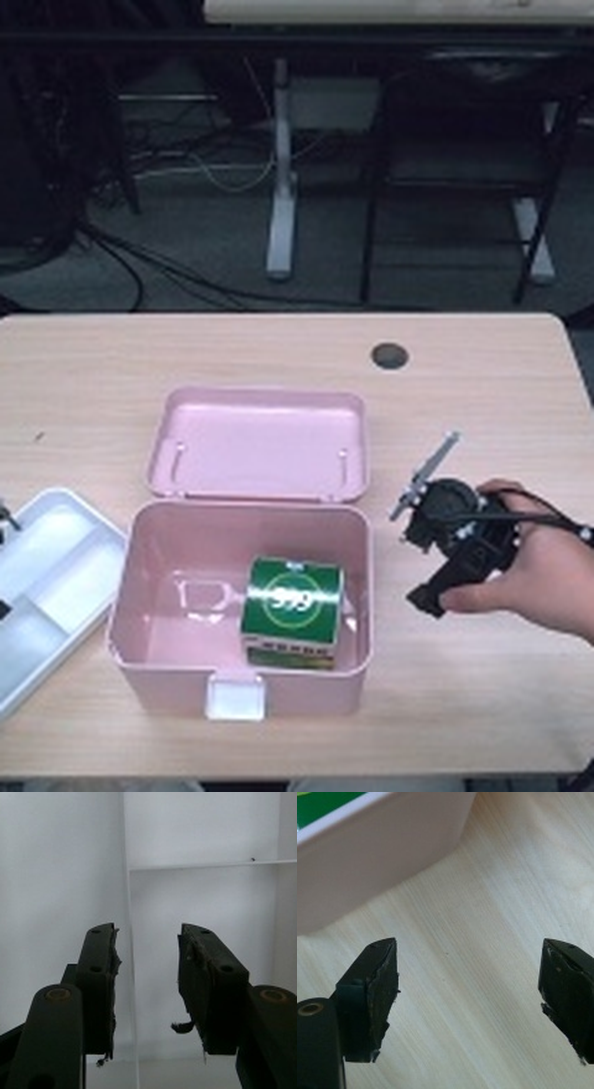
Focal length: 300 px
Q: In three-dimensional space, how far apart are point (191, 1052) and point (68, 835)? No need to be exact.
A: That's roughly 13 cm.
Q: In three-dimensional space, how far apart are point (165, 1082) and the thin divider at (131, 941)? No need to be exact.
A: That's roughly 8 cm.
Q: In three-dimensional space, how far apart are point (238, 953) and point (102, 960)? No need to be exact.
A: That's roughly 10 cm.
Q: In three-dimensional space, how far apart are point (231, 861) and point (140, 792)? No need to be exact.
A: That's roughly 5 cm.
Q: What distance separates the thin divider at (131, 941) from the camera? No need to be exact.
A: About 14 cm from the camera.
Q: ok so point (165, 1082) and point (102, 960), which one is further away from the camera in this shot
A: point (165, 1082)
